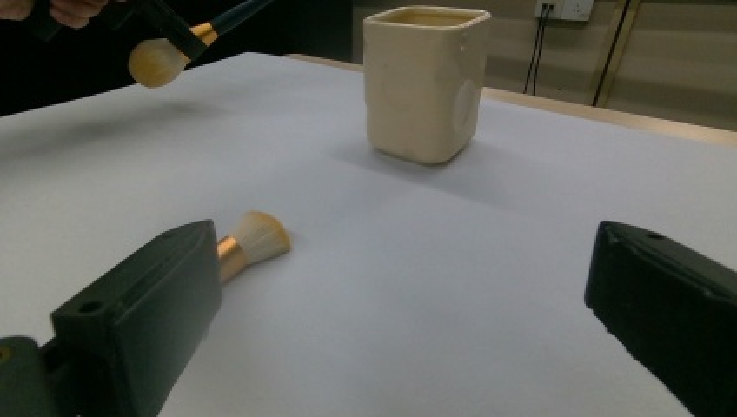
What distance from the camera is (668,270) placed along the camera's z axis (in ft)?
0.222

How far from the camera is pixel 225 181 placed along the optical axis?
1.015 feet

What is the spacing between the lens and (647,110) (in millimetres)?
1261

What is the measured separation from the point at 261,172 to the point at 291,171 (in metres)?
0.025

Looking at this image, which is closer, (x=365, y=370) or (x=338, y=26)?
(x=365, y=370)

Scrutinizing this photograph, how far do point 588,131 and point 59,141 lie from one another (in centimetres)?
53.2

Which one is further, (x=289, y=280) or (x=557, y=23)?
(x=557, y=23)

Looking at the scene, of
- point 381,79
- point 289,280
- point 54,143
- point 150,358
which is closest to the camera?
point 150,358

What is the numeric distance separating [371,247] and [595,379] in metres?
0.132

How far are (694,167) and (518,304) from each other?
0.230m

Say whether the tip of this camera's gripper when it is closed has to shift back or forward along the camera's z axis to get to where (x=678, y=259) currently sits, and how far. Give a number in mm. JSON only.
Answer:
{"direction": "back", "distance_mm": 44}

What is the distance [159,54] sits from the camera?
0.385m

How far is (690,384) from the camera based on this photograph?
0.065m

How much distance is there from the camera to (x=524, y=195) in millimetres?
280

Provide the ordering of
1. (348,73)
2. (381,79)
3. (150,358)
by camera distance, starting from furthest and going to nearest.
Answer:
(348,73) > (381,79) > (150,358)

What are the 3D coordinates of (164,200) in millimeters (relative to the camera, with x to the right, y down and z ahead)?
(-157, -5, 290)

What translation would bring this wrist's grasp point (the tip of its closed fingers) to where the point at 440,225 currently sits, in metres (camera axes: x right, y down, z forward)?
(0.040, 0.005, 0.141)

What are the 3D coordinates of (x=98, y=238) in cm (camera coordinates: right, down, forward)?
(-18.2, 2.1, 25.3)

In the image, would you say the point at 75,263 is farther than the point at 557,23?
No

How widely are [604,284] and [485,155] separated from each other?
0.260 metres

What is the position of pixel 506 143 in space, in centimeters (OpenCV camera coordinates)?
(12.8, -5.9, 34.8)

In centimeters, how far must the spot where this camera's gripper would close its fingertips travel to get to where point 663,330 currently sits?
6.5

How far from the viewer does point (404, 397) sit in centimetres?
16.0

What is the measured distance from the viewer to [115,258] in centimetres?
23.8

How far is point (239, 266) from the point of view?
21.6cm

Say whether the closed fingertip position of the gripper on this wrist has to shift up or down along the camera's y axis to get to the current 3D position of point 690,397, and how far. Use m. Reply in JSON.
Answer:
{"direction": "down", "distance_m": 0.027}

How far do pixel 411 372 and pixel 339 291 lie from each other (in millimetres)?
60
